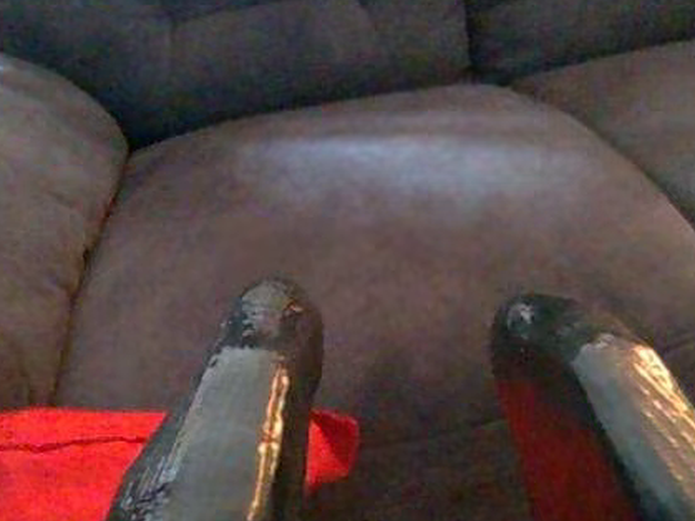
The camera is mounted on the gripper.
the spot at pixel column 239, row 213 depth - 21.8 inches
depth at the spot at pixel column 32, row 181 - 20.5 inches
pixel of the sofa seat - column 405, row 183
